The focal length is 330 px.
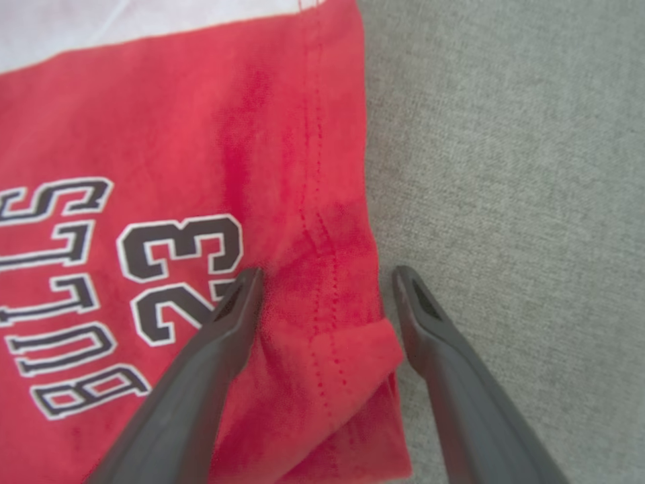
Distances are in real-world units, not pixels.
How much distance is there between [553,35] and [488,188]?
55 millimetres

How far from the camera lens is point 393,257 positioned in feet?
0.331

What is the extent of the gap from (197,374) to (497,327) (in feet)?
0.282

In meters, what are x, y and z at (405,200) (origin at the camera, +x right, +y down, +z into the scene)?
(0.026, -0.013, 0.102)

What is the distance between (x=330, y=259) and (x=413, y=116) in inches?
2.02

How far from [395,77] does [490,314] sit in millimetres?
80

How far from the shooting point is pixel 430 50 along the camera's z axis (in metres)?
0.105

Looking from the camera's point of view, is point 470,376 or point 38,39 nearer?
point 470,376

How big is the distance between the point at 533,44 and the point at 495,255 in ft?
0.226

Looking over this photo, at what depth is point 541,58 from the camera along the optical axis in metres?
0.103

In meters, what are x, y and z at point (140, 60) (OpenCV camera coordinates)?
(-0.058, -0.058, 0.110)

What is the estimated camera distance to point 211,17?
11.0cm

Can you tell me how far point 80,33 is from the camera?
0.112 m

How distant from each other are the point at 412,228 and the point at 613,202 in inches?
2.53

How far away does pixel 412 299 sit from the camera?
0.087m

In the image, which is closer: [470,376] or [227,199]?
[470,376]

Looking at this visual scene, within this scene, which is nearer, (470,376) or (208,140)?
(470,376)

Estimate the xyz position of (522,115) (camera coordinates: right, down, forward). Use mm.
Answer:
(62, -40, 102)

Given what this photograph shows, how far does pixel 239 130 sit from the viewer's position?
10.4 cm

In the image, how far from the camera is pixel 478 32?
0.105m

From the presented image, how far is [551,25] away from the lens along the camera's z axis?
0.104 m
